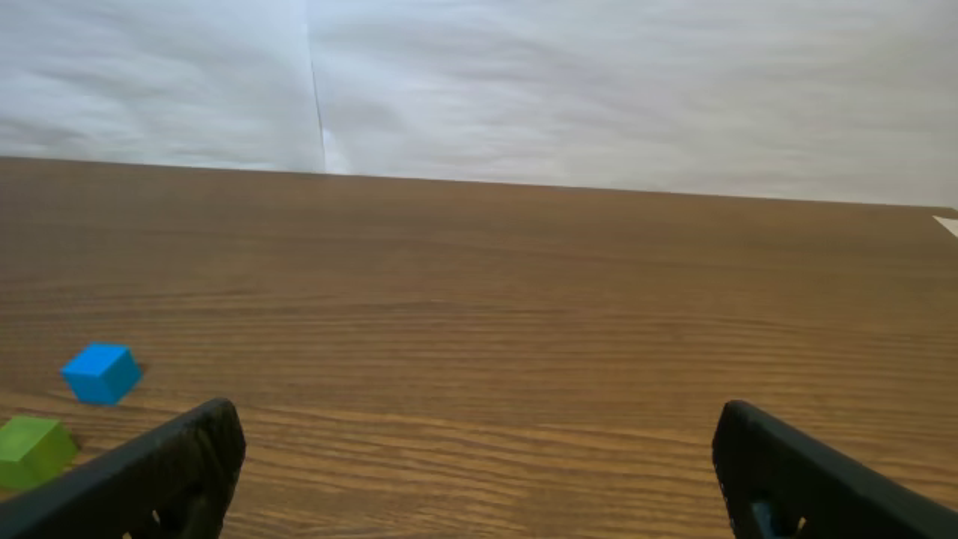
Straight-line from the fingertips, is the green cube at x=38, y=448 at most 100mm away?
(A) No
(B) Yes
A
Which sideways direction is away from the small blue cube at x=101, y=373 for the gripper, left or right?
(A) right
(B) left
A
